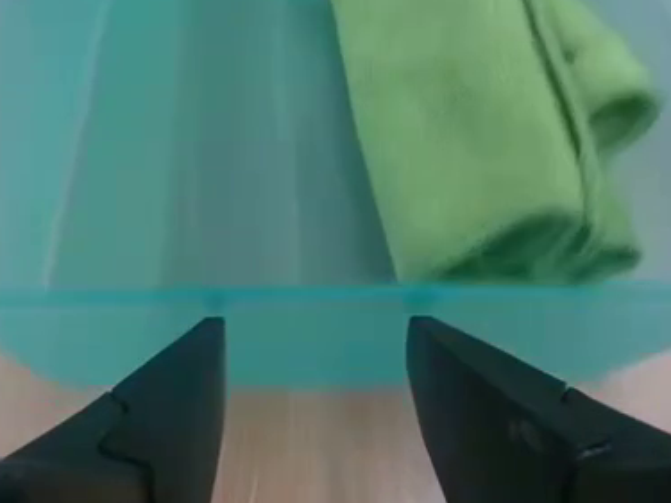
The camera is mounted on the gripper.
To drag the lime green towel at pixel (x=500, y=85) toward the middle of the image, which side of it do you hold, left or right?
Answer: left
Turn this picture through a half turn: is the lime green towel at pixel (x=500, y=85) then on the right or left of it?
Answer: left
